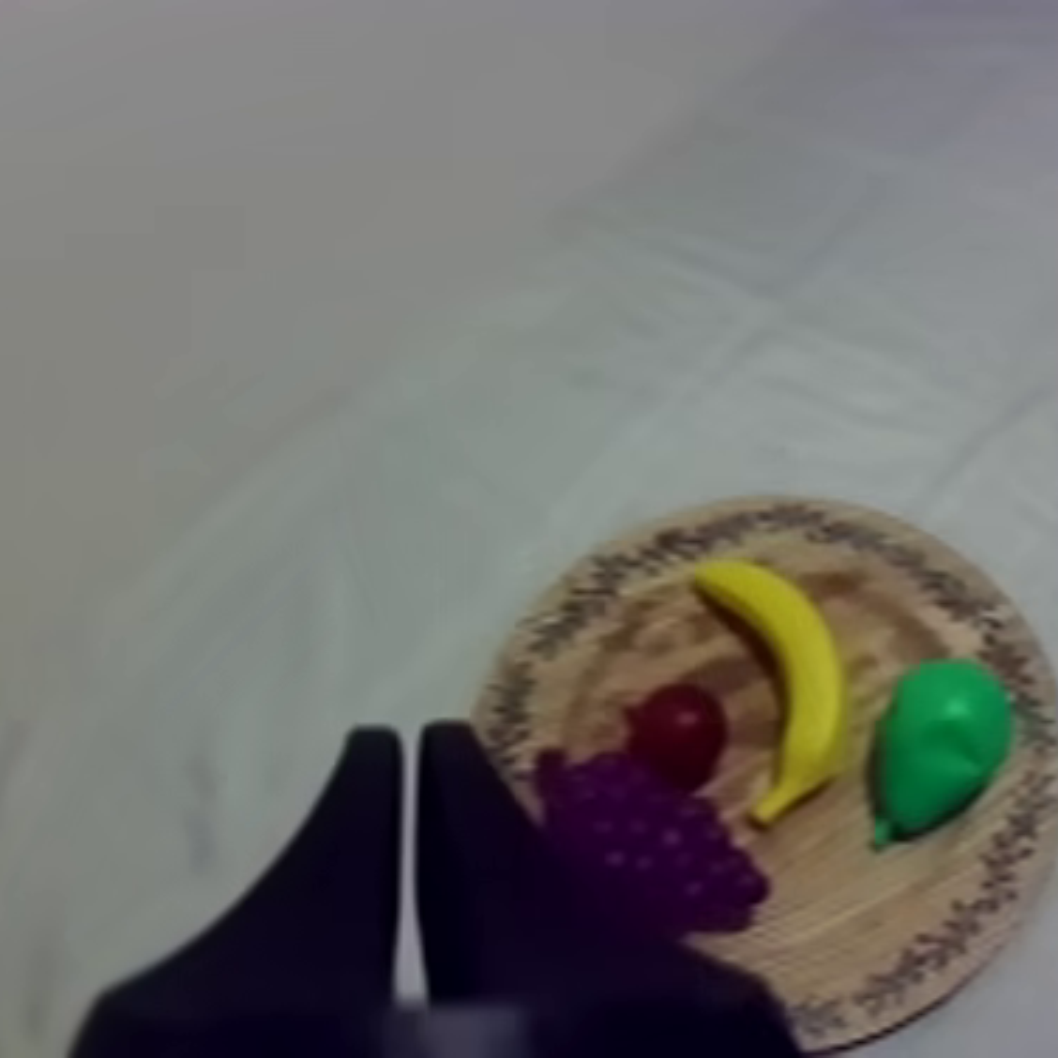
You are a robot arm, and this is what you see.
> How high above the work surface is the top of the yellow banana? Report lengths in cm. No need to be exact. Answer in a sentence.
The top of the yellow banana is 4 centimetres above the work surface.
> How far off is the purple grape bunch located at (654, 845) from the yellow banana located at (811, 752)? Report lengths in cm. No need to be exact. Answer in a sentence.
The vector from the yellow banana located at (811, 752) to the purple grape bunch located at (654, 845) has a length of 10 centimetres.
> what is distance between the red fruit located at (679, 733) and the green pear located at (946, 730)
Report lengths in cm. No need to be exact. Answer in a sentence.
The straight-line distance between the red fruit located at (679, 733) and the green pear located at (946, 730) is 14 centimetres.
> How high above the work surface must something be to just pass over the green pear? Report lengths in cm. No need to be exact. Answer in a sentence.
Measured up from the work surface, the highest point of the green pear is at 6 centimetres.
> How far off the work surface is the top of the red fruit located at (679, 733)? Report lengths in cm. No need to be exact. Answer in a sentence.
Measured up from the work surface, the highest point of the red fruit located at (679, 733) is at 4 centimetres.
